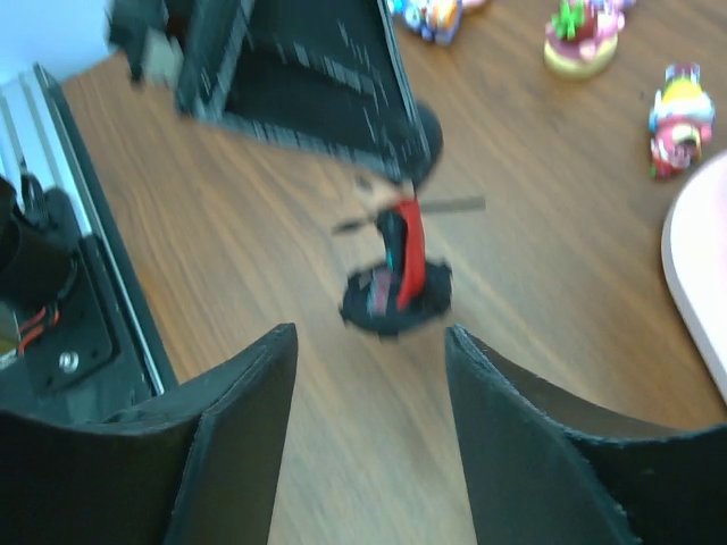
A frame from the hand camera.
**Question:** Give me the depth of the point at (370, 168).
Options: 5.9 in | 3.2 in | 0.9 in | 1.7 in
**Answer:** 5.9 in

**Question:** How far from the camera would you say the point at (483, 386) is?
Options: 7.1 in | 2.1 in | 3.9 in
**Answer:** 3.9 in

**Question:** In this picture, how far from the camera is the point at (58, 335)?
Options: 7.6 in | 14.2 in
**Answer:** 14.2 in

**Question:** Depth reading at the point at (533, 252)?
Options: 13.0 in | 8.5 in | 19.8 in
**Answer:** 13.0 in

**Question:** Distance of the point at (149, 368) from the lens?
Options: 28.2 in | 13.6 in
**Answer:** 13.6 in

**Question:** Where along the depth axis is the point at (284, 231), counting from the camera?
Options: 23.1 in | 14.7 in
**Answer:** 14.7 in

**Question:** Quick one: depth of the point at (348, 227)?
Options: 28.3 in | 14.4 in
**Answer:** 14.4 in

